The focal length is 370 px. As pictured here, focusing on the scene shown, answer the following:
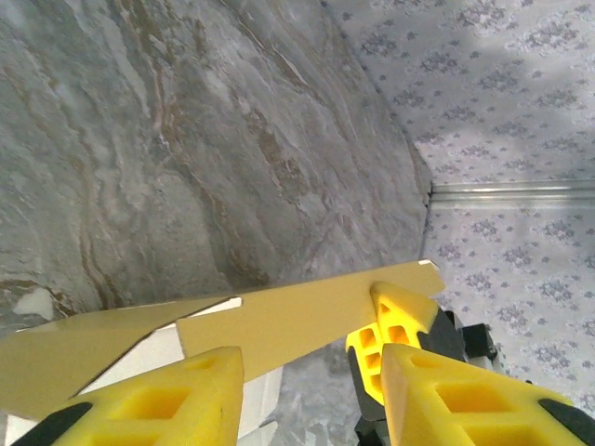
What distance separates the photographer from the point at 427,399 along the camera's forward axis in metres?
0.062

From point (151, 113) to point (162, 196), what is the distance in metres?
0.064

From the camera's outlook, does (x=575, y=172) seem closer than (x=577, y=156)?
No

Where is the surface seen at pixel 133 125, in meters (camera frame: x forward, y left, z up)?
(0.267, 0.124, 0.072)

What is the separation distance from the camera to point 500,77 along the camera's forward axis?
0.495 meters

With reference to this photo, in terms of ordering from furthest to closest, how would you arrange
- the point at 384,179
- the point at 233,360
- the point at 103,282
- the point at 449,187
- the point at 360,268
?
the point at 449,187 > the point at 384,179 > the point at 360,268 > the point at 103,282 > the point at 233,360

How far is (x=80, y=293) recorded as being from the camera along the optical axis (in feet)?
0.793

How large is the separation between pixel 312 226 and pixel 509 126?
385 mm

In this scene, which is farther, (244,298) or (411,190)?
(411,190)

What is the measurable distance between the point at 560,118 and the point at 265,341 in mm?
601

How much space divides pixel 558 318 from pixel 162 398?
0.747m

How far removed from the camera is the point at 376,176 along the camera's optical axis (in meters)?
0.573

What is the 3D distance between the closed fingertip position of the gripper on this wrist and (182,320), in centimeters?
4.4

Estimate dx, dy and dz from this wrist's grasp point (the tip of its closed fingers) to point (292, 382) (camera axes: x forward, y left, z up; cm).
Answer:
(32.9, 1.3, -14.9)

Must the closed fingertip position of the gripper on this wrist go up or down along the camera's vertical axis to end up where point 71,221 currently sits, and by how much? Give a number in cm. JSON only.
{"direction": "up", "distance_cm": 3.6}

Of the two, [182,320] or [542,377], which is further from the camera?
[542,377]

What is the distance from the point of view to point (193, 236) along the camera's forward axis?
311mm

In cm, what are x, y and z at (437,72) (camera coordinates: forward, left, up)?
(51.5, -19.2, 21.4)

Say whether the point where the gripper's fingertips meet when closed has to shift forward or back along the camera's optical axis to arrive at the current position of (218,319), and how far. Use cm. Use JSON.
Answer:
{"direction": "forward", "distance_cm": 3.0}

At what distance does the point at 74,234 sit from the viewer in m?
0.238

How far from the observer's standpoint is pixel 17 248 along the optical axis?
214mm

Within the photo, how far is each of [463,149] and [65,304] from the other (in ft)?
2.157

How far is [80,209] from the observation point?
240mm

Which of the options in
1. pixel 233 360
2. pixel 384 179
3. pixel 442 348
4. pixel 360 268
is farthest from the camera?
pixel 384 179

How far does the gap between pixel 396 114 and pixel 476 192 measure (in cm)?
29.0

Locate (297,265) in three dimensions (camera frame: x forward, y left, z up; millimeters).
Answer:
(424, 5, -48)

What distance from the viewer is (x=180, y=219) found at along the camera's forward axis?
301mm
